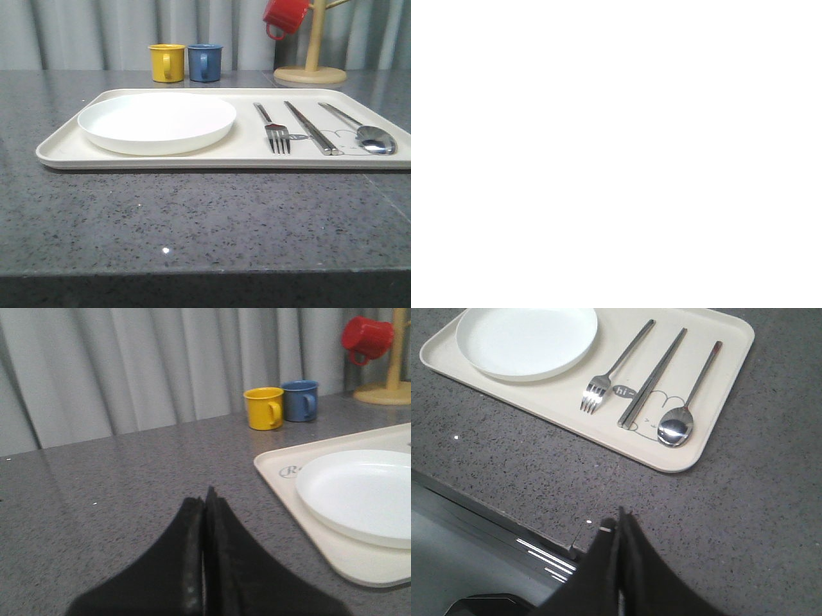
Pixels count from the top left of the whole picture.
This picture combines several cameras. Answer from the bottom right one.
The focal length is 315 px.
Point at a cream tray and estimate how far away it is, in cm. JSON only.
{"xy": [719, 404], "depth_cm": 37.0}
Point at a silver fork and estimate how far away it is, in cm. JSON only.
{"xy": [607, 375], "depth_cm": 38.1}
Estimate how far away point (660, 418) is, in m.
0.364
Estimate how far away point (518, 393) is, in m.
0.383
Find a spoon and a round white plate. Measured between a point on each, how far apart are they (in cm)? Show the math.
Spoon: at (684, 413), depth ≈ 35.0 cm
Round white plate: at (527, 340), depth ≈ 42.7 cm
Gap across the image ≈ 22.2 cm
Depth gap = 42.7 - 35.0 = 7.7 cm
Distance = sqrt(gap across the image^2 + depth gap^2) = sqrt(22.2^2 + 7.7^2) = 23.5 cm
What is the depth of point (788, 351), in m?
0.421
